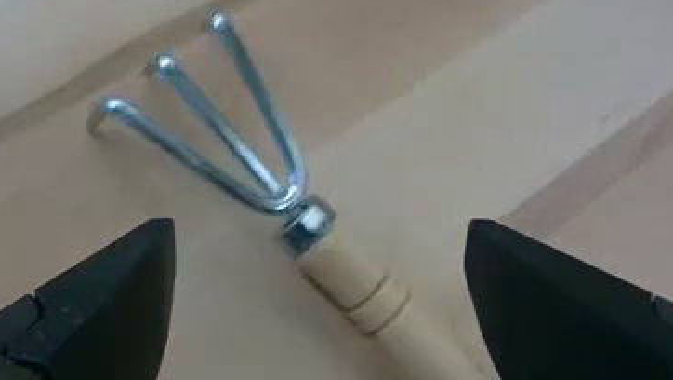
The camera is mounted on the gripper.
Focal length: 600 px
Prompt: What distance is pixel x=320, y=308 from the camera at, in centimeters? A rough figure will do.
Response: 16cm

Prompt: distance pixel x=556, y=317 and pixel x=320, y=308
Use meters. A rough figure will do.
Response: 0.08m

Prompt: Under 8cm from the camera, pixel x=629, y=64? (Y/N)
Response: N

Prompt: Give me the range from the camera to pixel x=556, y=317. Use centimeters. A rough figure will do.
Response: 8cm

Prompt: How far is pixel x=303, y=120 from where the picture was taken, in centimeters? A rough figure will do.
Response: 16cm

